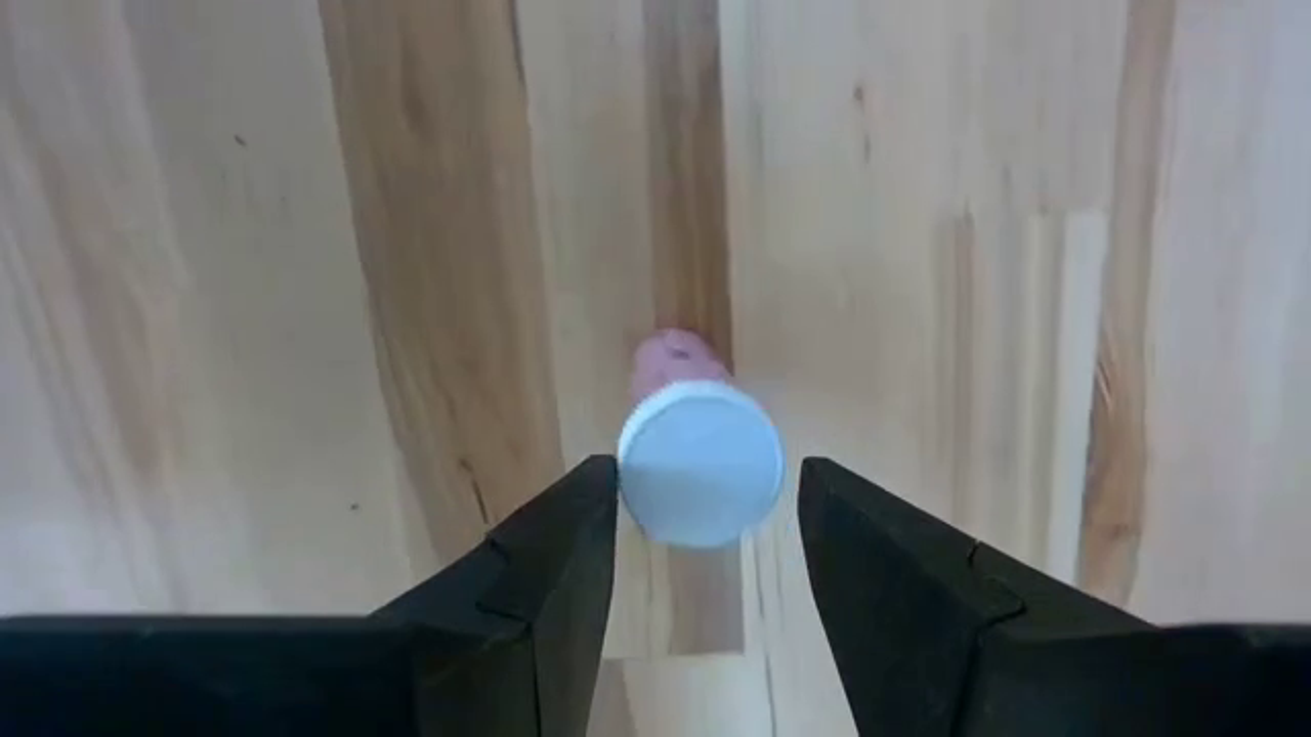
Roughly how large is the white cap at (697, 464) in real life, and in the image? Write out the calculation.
True size ≈ 2.6 cm
Edge pixels: (617, 464), (785, 464)
Size in the image = 785 − 617 = 168 px
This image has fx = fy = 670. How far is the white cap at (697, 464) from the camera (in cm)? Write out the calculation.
Distance from the camera = focal length × true size ÷ size in the image = 670 × 2.6 ÷ 168 = 10.4 cm
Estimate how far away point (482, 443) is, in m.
0.166
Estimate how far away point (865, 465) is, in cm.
16.6
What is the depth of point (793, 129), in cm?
14.7
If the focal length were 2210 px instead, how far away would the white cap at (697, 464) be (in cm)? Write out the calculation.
Distance from the camera = focal length × true size ÷ size in the image = 2210 × 2.6 ÷ 168 = 34.2 cm
